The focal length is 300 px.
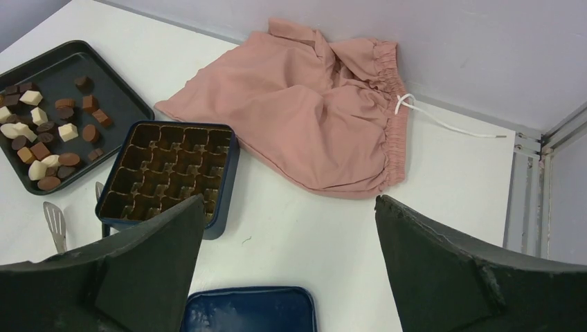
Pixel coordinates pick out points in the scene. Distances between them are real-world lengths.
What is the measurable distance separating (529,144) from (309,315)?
51.9 centimetres

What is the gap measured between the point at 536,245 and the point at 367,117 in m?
0.34

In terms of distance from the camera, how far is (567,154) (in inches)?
20.64

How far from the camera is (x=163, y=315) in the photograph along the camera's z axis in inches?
3.97

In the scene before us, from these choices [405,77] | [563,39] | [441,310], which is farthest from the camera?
[405,77]

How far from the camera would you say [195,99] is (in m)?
0.56

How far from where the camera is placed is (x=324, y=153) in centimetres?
49.5

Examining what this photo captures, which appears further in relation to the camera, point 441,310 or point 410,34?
point 410,34

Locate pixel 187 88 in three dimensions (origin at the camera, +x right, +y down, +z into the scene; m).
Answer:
(-0.212, -0.161, 0.607)

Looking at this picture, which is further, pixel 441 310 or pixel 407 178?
pixel 407 178

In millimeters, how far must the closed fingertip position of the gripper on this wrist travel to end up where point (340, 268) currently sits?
331

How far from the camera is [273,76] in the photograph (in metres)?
0.57

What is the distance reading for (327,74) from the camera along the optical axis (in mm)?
590

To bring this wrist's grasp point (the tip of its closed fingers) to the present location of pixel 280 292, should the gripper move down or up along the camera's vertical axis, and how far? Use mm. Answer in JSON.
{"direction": "down", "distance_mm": 162}

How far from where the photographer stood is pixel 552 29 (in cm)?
43.8

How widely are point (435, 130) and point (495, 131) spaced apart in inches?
4.55

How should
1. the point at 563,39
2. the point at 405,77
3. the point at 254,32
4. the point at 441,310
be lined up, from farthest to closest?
1. the point at 254,32
2. the point at 405,77
3. the point at 563,39
4. the point at 441,310

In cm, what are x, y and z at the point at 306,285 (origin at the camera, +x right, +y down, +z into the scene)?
(2.2, 17.2, 43.3)

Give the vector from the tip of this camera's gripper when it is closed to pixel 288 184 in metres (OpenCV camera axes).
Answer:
(-0.005, 0.013, 0.364)

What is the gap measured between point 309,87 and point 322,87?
0.02 metres

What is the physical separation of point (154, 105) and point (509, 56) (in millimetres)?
634

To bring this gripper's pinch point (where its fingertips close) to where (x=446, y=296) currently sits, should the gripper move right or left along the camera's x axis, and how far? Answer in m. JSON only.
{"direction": "right", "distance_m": 0.044}

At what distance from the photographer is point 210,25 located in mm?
713

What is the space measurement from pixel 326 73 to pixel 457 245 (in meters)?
0.55

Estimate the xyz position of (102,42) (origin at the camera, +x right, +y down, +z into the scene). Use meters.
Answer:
(-0.448, -0.295, 0.702)

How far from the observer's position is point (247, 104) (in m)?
0.56
